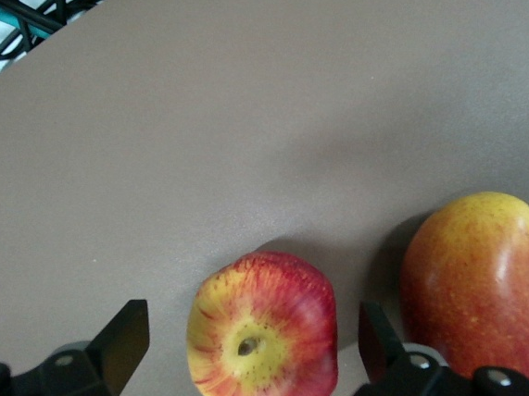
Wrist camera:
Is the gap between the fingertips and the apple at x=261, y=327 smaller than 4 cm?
yes
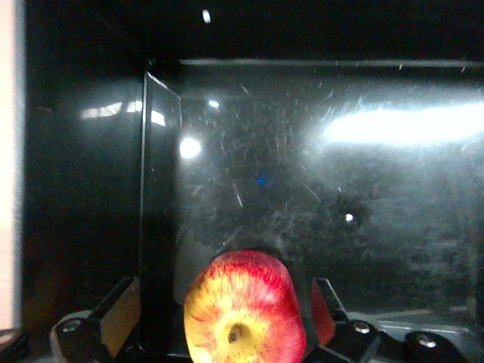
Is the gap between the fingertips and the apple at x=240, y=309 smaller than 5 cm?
yes
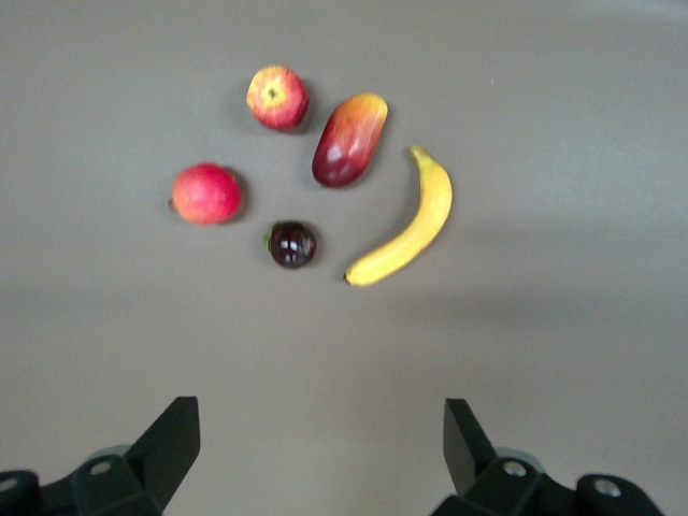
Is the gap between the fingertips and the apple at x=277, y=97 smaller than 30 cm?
no
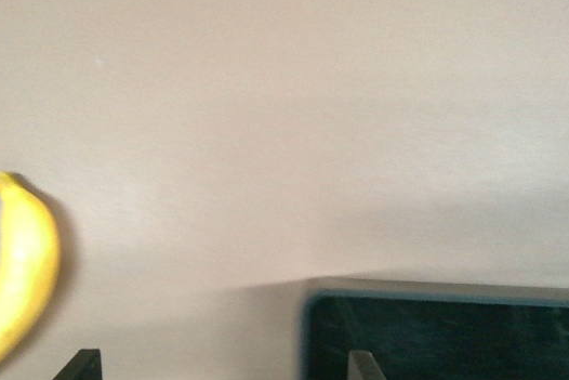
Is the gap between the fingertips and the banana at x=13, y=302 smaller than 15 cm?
no
